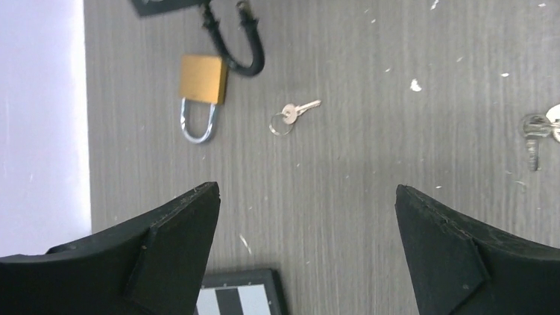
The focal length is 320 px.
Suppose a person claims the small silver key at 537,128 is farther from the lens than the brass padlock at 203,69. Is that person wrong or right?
wrong
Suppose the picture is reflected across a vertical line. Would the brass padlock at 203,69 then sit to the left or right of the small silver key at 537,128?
right
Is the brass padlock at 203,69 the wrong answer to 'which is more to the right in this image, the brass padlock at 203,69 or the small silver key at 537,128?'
yes
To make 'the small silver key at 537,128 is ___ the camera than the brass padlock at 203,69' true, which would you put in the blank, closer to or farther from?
closer to
